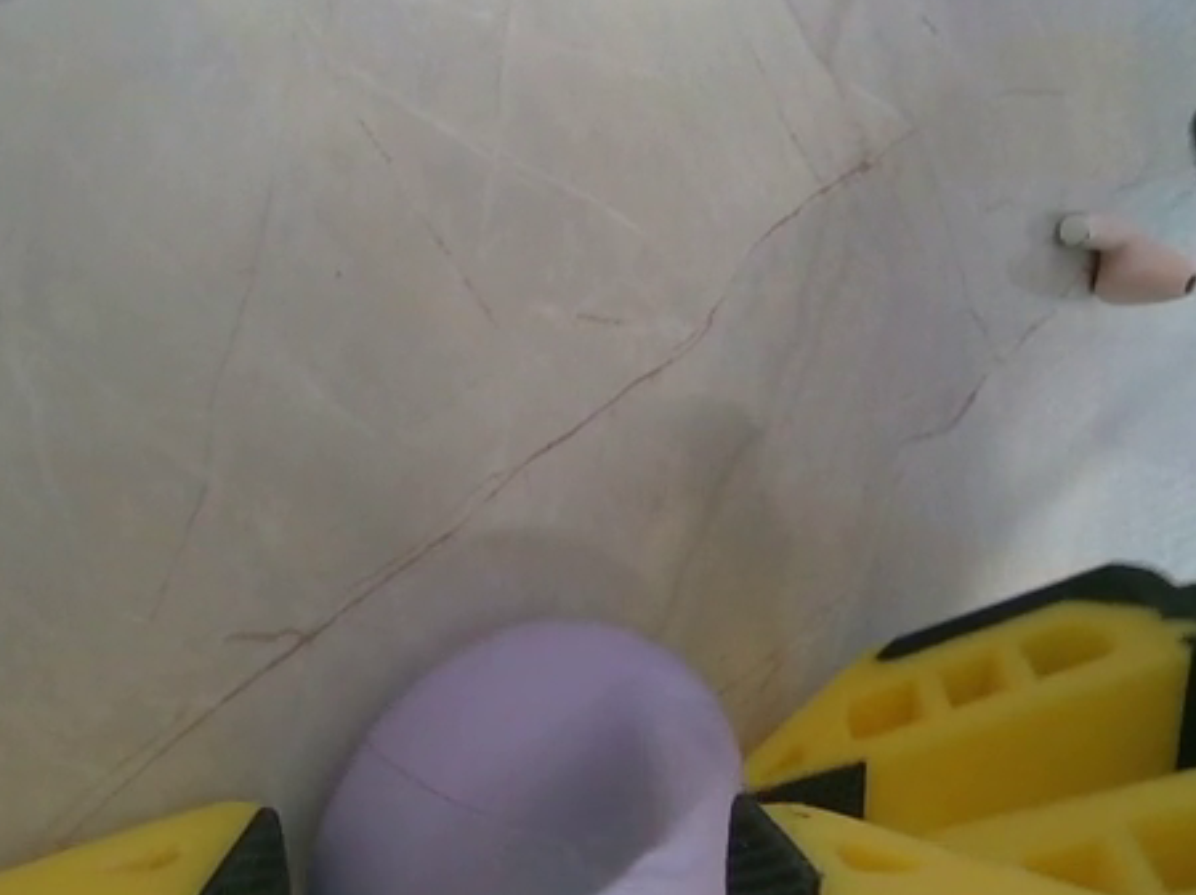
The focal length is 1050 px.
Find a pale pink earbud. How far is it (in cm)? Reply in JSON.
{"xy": [1128, 272], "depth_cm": 19.1}
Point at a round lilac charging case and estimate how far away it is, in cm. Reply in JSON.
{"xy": [516, 845], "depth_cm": 9.2}
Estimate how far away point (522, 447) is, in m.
0.106
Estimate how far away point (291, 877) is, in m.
0.098
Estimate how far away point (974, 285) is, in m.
0.165
